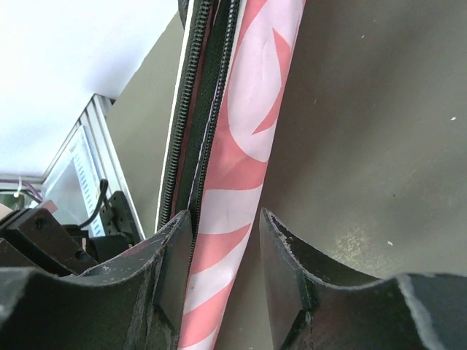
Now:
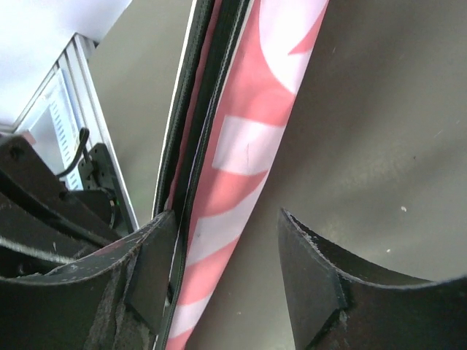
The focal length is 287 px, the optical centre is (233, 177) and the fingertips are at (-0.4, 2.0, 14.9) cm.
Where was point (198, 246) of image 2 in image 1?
[194, 296]
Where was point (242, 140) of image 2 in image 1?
[223, 206]
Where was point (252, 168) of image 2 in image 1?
[234, 226]
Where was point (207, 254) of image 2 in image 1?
[203, 302]
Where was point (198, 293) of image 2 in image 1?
[199, 336]
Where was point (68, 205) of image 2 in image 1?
[83, 263]
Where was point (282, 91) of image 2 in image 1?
[254, 163]
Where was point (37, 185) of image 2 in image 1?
[57, 248]
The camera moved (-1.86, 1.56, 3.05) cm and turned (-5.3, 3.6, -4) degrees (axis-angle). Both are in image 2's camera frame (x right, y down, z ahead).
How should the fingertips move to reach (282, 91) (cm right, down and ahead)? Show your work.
Same point in image 1: (254, 163)
Lens distortion: small
With the camera's turn undone = (254, 163) rotated by (5.3, -3.6, 4) degrees = (238, 137)
Shift in y = 137 − 91 = 46 px
Pixels from centre = 137 − 177 = -40 px
Depth = (focal length × move down − pixels from centre × move ahead) / shift = (287 × 1.56 − (-40) × 3.05) / 46 = (447.72 − (-122)) / 46 = 569.72 / 46 = 12.4 cm
Right of the camera = (x − centre x) × depth / focal length = (282 − 233) × 12.4 / 287 = 2.1 cm
Down from the camera = (y − centre y) × depth / focal length = (91 − 177) × 12.4 / 287 = -3.7 cm
From the fingertips = (right, down, depth) − fingertips = (2.1, -3.7, 12.4) − (-0.4, 2.0, 14.9) = (2.5, -5.7, -2.5) cm
Between the fingers? no
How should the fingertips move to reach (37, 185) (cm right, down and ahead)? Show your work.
Same point in image 1: (57, 248)
Lens distortion: small
With the camera's turn undone = (57, 248) rotated by (5.3, -3.6, 4) degrees = (31, 209)
Shift in y = 209 − 185 = 24 px
Pixels from centre = 209 − 177 = 32 px
Depth = (focal length × move down − pixels from centre × move ahead) / shift = (287 × 1.56 − 32 × 3.05) / 24 = (447.72 − 97.6) / 24 = 350.12 / 24 = 14.6 cm
Right of the camera = (x − centre x) × depth / focal length = (37 − 233) × 14.6 / 287 = -10.0 cm
Down from the camera = (y − centre y) × depth / focal length = (185 − 177) × 14.6 / 287 = 0.4 cm
From the fingertips = (right, down, depth) − fingertips = (-10.0, 0.4, 14.6) − (-0.4, 2.0, 14.9) = (-9.6, -1.6, -0.3) cm
Between the fingers? no
